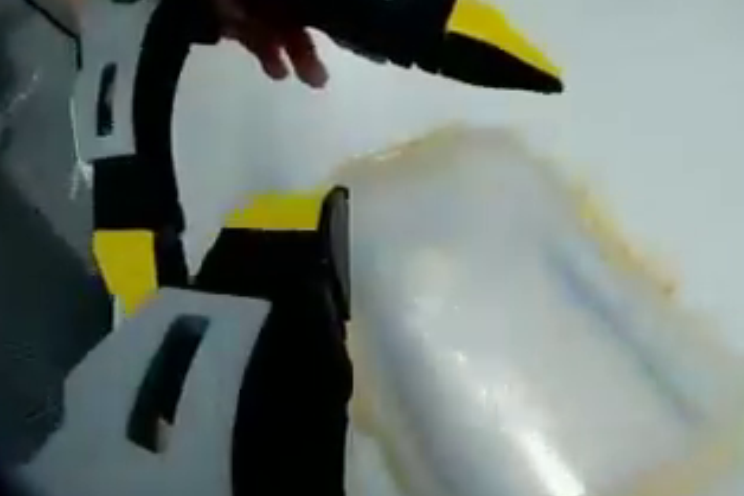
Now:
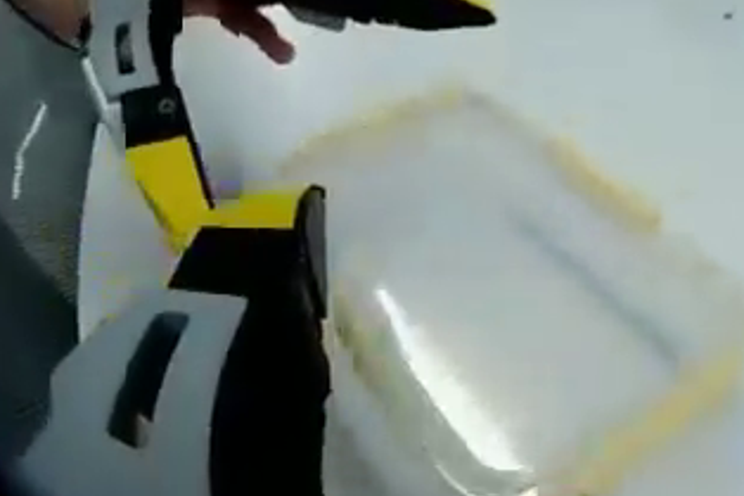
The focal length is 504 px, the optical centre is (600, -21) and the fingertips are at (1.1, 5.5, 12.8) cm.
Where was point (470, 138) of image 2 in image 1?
[504, 172]
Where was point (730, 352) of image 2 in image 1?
out of view
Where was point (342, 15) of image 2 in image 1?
[380, 53]
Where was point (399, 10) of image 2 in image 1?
[445, 58]
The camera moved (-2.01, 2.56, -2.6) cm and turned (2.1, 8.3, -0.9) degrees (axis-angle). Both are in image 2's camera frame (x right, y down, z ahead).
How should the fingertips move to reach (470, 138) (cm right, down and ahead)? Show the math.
In image 1: (504, 172)
Lens distortion: small
With the camera's turn undone = (504, 172) rotated by (-2.1, -8.3, 0.9) degrees = (420, 200)
Disparity in y = 200 - 138 = 62 px
Pixels from centre = 200 - (-21) = 221 px
Depth = (focal length × move down - pixels from centre × move ahead) / disparity = (504 × 2.56 - 221 × (-2.6)) / 62 = (1290.24 - (-574.6)) / 62 = 1864.84 / 62 = 30.1 cm
Right of the camera ≈ -8.2 cm
Down from the camera ≈ 10.0 cm
From the fingertips = (right, down, depth) - fingertips = (-8.2, 10.0, 30.1) - (1.1, 5.5, 12.8) = (-9.3, 4.5, 17.3) cm
If I closed now, would that point be between the fingertips? no
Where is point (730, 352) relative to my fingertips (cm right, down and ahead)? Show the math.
In image 1: out of view, so can't triangulate
Depth by eye ≈ 16.7 cm
Right of the camera ≈ 5.6 cm
Down from the camera ≈ 16.0 cm
From the fingertips = (right, down, depth) - fingertips = (5.6, 16.0, 16.7) - (1.1, 5.5, 12.8) = (4.5, 10.5, 3.9) cm
If I closed now, would that point be between the fingertips? no
